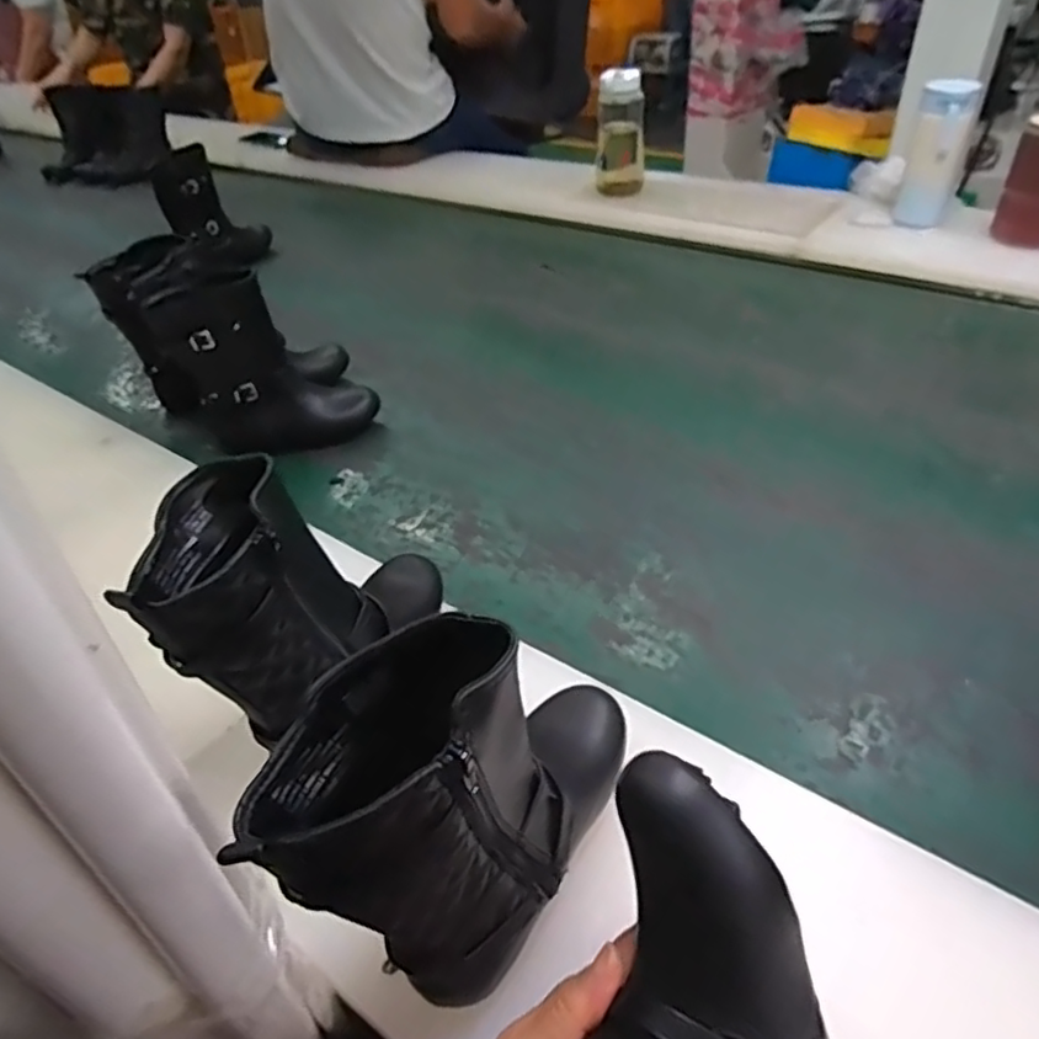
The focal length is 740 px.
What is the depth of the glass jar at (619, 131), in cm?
127.0
